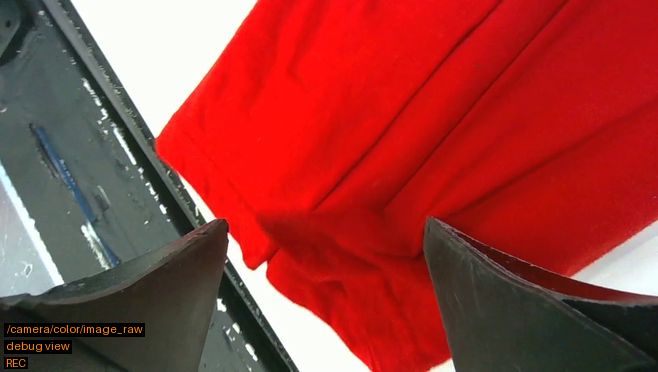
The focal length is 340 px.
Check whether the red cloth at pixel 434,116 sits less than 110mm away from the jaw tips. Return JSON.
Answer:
{"value": true}
